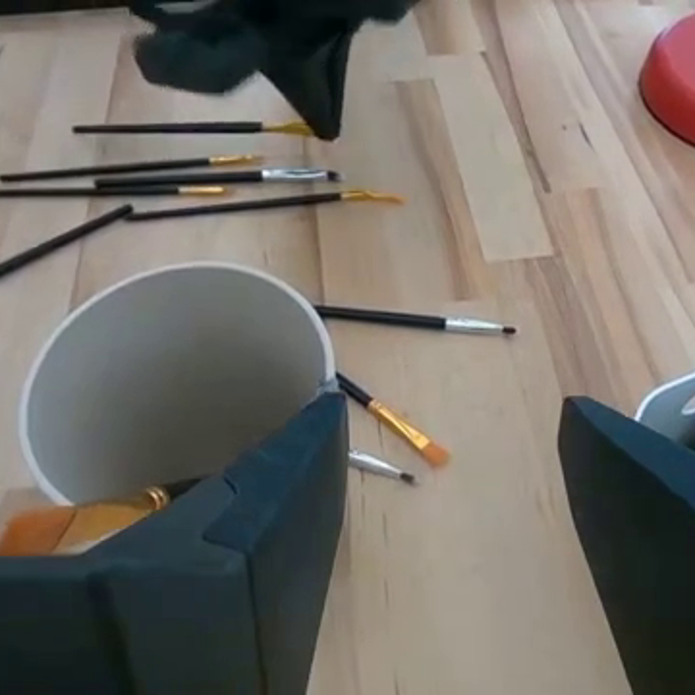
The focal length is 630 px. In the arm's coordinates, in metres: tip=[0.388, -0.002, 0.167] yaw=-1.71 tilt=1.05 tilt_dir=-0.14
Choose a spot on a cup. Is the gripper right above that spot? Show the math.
Cup: pixel (184, 363)
Spot straight below the gripper: (431, 678)
Gap right in the picture ≈ -0.090 m
Gap up in the picture ≈ 0.083 m
Picture right, in the arm's axes = (cos(yaw), sin(yaw)) = (cos(-1.71), sin(-1.71)) = (-0.139, -0.990)
Picture up, in the arm's axes = (-sin(yaw), cos(yaw)) = (0.990, -0.139)
Move = gap right * picture right + gap up * picture up = -0.090 * (-0.139, -0.990) + 0.083 * (0.990, -0.139) = (0.095, 0.078) m
New position = tip + move = (0.388, -0.002) + (0.095, 0.078) = (0.483, 0.076) m
Length of the move = sqrt(0.095^2 + 0.078^2) = 0.123 m
Lined up (within 0.02 m)? 0.123 >= 0.02, so no
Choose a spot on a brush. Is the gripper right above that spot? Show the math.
Brush: pixel (433, 452)
Spot straight below the gripper: (431, 678)
Gap right in the picture ≈ 0.002 m
Gap up in the picture ≈ 0.093 m
Picture right, in the arm's axes = (cos(yaw), sin(yaw)) = (cos(-1.71), sin(-1.71)) = (-0.139, -0.990)
Picture up, in the arm's axes = (-sin(yaw), cos(yaw)) = (0.990, -0.139)
Move = gap right * picture right + gap up * picture up = 0.002 * (-0.139, -0.990) + 0.093 * (0.990, -0.139) = (0.092, -0.015) m
New position = tip + move = (0.388, -0.002) + (0.092, -0.015) = (0.480, -0.017) m
Length of the move = sqrt(0.092^2 + (-0.015)^2) = 0.093 m
Lined up (within 0.02 m)? 0.093 >= 0.02, so no
